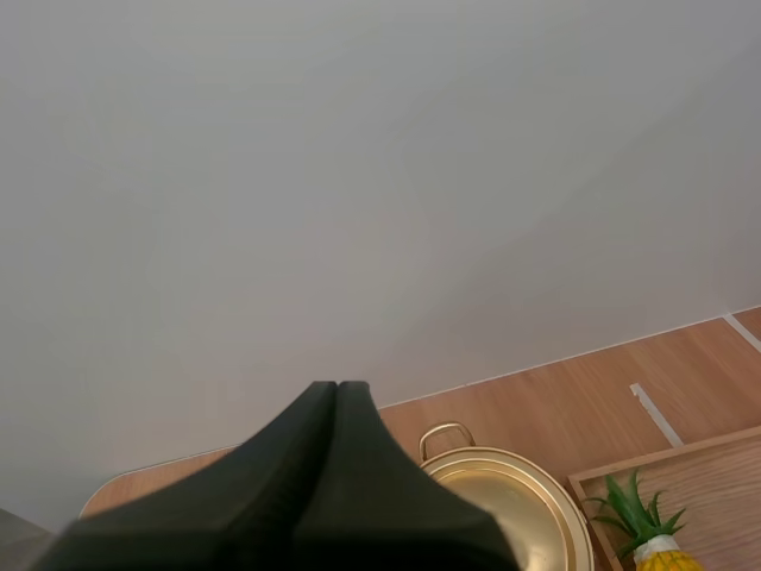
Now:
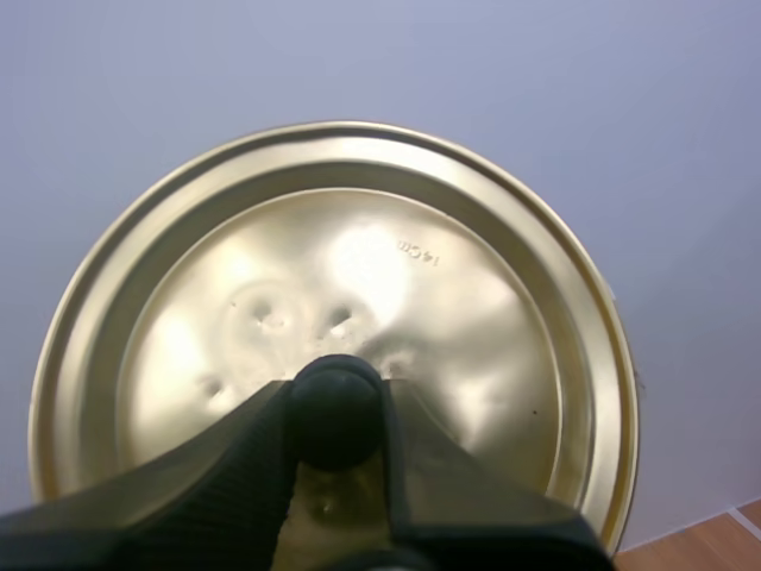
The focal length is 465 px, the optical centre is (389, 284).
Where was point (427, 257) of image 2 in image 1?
out of view
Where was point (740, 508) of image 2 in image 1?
[735, 314]
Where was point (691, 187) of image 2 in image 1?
out of view
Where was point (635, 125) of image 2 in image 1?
out of view
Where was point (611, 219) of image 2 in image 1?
out of view
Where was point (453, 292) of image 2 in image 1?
out of view
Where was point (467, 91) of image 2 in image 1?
out of view
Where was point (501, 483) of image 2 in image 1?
on the gripper
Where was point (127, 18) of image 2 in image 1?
out of view
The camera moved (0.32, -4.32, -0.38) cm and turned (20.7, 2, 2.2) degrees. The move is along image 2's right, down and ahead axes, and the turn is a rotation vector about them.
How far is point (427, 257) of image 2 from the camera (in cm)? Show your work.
Same point in image 1: out of view, so can't triangulate
Estimated depth ~ 14.4 cm
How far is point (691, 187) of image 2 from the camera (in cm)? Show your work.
Same point in image 1: out of view, so can't triangulate
Estimated depth ~ 37.0 cm
